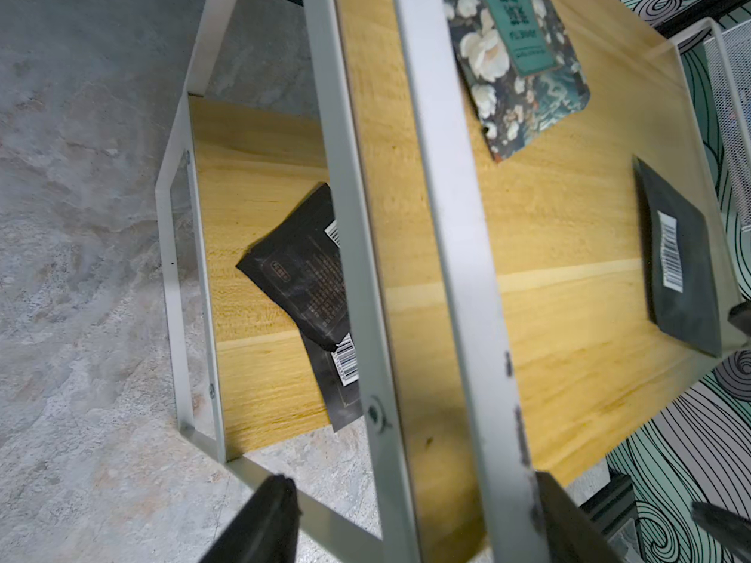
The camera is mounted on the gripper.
**Moving the black barcode tea bag at x=677, y=254 away from the photo's centre by pulling: which side is the puller on, right or left?**
Right.

**For someone standing in front of the camera and facing it, is the teal flowered tea bag at x=510, y=42 to their right or left?**
Left.

